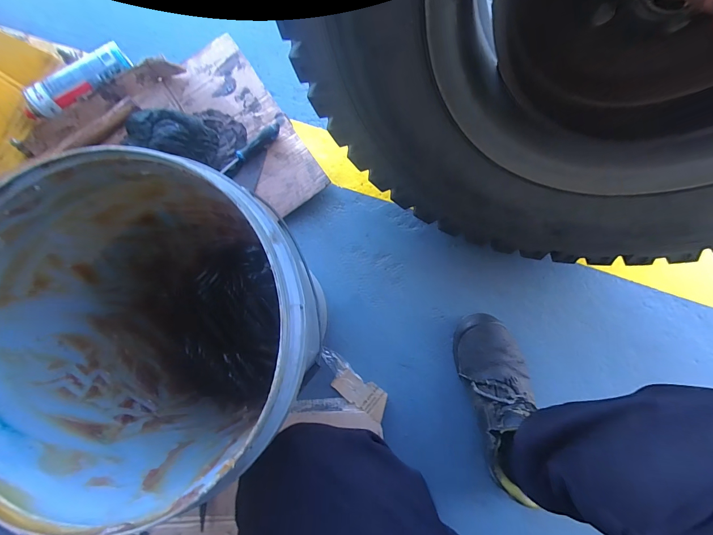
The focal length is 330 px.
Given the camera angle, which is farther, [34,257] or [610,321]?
[610,321]

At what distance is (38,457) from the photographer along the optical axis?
30.2cm

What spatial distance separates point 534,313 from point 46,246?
70.7cm

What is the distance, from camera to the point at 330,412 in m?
0.583

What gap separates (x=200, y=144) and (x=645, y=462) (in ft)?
2.603

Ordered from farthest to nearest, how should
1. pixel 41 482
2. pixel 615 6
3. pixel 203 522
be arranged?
pixel 203 522 → pixel 615 6 → pixel 41 482

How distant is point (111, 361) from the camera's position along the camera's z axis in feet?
1.466

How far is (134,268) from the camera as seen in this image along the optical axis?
48.6 centimetres

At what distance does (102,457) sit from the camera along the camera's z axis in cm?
33.7

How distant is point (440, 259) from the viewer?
2.065ft

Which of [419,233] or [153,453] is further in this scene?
[419,233]

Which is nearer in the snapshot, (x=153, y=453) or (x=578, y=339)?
(x=153, y=453)

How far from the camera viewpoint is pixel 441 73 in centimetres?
35.6

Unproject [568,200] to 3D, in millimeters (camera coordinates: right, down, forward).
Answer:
(272, -85, 428)

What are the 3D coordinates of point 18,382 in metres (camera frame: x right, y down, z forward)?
(-0.337, 0.115, 0.333)

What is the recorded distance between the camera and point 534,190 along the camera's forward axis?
0.430 m

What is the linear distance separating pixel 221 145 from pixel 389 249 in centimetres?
41.2

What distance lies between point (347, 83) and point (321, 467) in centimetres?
43.1

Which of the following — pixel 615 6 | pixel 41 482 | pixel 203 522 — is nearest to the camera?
pixel 41 482

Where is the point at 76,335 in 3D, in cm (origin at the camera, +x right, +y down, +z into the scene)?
(-34.3, 8.3, 40.8)

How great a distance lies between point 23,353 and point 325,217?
46.3 centimetres

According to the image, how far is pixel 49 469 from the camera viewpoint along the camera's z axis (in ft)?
0.969

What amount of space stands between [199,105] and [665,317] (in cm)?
99.5
